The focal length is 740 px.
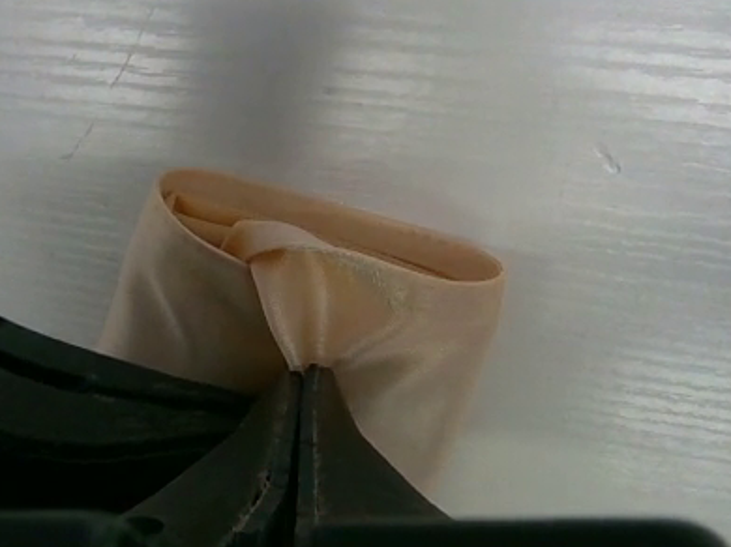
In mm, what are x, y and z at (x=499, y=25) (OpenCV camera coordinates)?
(28, -52, 157)

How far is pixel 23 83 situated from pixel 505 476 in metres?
0.151

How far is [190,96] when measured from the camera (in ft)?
0.561

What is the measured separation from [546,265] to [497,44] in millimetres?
49

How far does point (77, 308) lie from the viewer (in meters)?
0.188

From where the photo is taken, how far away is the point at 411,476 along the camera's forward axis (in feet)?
0.580

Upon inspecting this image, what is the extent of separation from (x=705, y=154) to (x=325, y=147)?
0.080 m

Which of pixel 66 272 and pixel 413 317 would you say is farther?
pixel 66 272

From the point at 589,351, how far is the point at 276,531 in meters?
0.113

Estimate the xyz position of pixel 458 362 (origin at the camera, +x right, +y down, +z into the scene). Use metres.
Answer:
(0.020, 0.019, 0.162)

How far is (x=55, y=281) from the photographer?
18.7 cm

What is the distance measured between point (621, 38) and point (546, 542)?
0.142m

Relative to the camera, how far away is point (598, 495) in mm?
176

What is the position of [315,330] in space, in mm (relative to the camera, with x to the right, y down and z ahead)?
(-10, 11, 148)

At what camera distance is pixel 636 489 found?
17.4 cm

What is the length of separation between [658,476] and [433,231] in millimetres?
77

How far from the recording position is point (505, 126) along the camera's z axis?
0.161 m

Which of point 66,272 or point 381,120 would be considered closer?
point 381,120

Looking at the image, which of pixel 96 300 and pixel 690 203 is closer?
pixel 690 203

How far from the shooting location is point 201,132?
0.566 feet

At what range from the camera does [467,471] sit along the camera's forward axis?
0.591 ft
